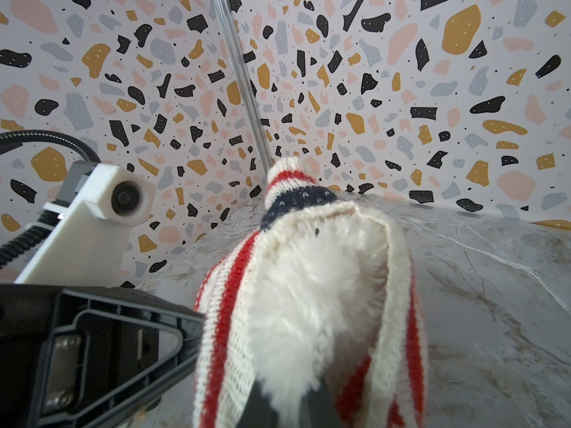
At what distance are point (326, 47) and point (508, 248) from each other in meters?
0.55

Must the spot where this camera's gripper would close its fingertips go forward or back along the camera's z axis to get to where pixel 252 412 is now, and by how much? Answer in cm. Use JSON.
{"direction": "back", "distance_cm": 3.3}

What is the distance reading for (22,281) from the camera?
5.04 inches

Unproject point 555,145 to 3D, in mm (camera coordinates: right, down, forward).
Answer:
(469, -112, 409)

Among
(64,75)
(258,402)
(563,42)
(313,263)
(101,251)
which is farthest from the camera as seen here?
(64,75)

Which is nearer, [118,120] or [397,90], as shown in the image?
[397,90]

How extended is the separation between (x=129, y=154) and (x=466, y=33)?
75.5cm

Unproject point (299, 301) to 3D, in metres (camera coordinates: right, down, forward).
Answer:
(0.005, 0.028, 0.082)

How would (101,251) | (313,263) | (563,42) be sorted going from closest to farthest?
(313,263)
(101,251)
(563,42)

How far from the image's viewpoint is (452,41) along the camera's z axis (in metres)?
0.43

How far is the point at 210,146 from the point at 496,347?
2.533 ft

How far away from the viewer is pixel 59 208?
14.7cm

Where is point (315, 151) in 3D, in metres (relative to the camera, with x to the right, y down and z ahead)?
(0.095, -0.186, 0.757)

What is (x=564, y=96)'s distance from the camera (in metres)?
0.38

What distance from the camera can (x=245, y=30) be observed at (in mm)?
698

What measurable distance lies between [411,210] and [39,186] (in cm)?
82.4

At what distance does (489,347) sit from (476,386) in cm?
5.7

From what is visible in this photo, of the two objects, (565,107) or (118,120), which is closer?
(565,107)

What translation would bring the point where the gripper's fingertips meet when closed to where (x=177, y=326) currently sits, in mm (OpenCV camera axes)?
(-51, 0, 19)

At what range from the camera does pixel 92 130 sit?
55.6 cm

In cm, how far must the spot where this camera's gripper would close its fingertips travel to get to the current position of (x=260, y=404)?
3.2

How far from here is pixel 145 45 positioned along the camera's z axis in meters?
0.60

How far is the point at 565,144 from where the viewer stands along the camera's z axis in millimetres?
400

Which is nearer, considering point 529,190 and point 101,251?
point 101,251

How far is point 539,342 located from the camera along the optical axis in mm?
307

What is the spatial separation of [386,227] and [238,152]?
2.587ft

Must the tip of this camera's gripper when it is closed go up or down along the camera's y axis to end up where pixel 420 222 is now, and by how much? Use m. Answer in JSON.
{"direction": "up", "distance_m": 0.031}
